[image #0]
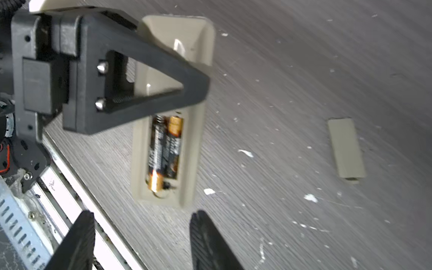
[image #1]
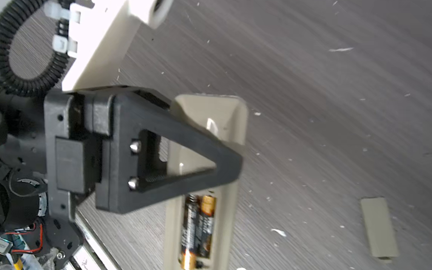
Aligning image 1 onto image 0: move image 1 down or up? Up
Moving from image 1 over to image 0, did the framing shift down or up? Down
